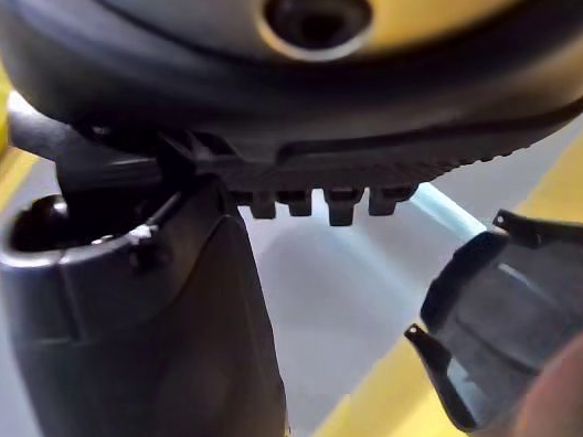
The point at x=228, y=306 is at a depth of 63mm.
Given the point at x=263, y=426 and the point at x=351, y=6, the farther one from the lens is the point at x=263, y=426.
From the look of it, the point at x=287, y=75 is 52mm from the camera.
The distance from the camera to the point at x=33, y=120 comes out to 63mm.
